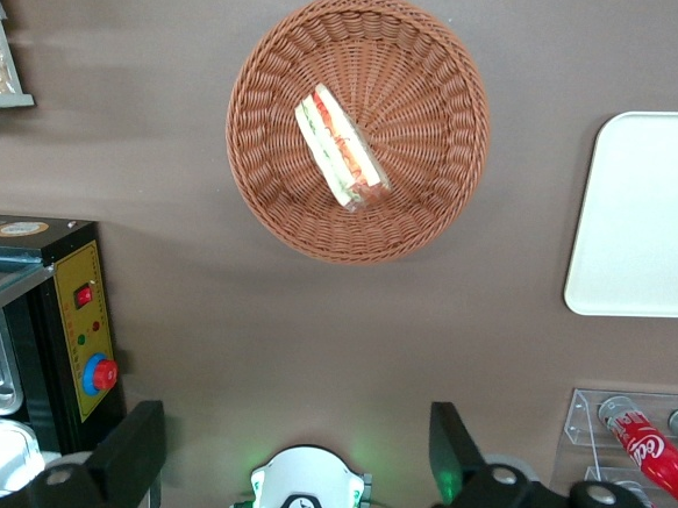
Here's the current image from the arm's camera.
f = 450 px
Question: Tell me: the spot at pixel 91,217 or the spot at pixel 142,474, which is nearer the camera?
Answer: The spot at pixel 142,474.

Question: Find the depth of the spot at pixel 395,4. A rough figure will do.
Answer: About 0.46 m.

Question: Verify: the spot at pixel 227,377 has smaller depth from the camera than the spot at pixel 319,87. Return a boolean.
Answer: False

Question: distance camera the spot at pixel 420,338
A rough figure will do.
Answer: About 0.65 m.

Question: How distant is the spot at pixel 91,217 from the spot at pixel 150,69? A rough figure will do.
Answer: About 0.22 m.

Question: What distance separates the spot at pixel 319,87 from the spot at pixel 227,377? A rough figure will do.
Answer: About 0.44 m.

